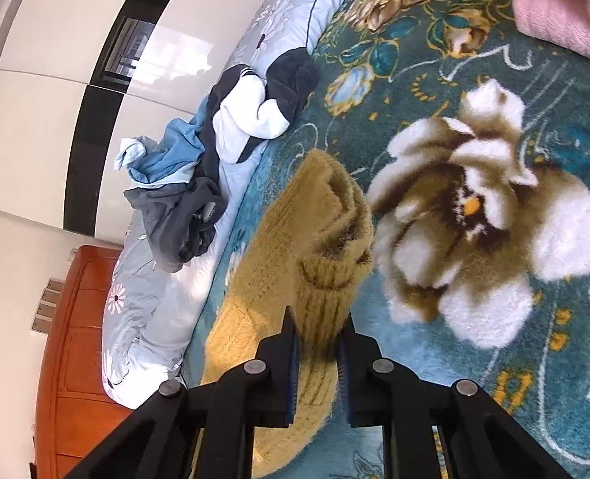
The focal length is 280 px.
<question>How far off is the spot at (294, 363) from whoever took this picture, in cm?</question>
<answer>8.4</answer>
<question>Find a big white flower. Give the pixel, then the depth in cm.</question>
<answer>(486, 221), 12.1 centimeters</answer>
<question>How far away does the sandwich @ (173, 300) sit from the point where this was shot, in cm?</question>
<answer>no sandwich visible</answer>
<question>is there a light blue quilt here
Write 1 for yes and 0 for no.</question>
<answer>1</answer>
